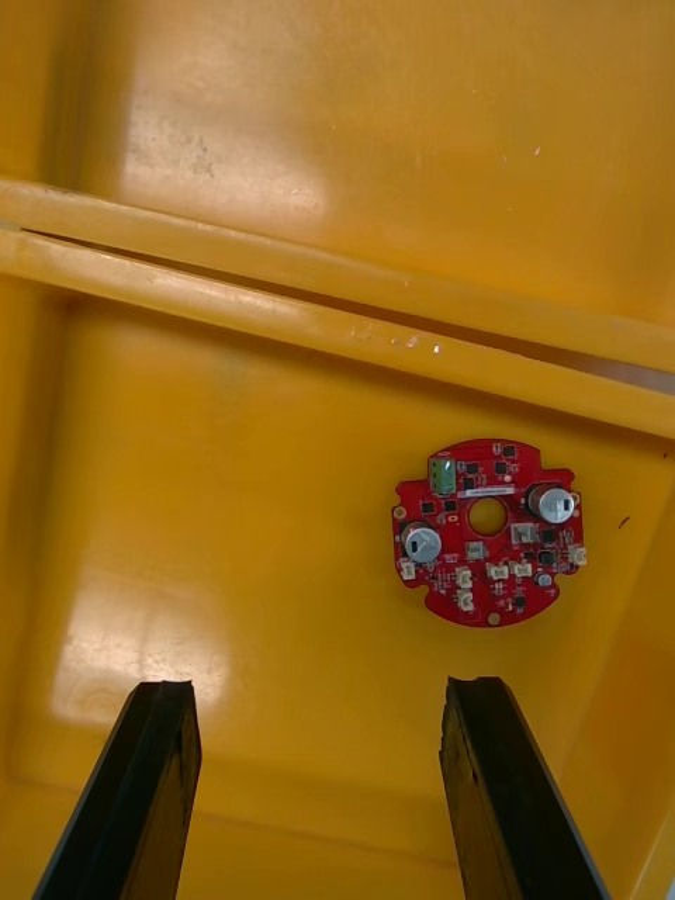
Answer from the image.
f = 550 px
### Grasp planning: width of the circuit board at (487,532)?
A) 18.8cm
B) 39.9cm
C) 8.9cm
C

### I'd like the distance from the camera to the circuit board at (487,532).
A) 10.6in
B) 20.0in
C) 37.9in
A

